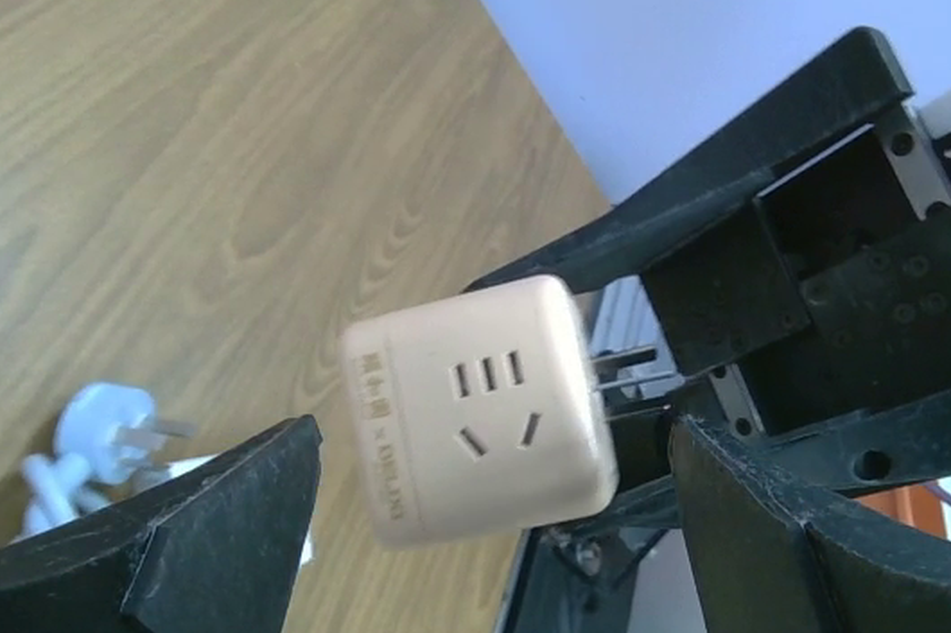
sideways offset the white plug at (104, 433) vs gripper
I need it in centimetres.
From here, 14.3 cm to the left.

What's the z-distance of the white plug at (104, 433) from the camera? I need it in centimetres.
Estimated at 24.9 cm.

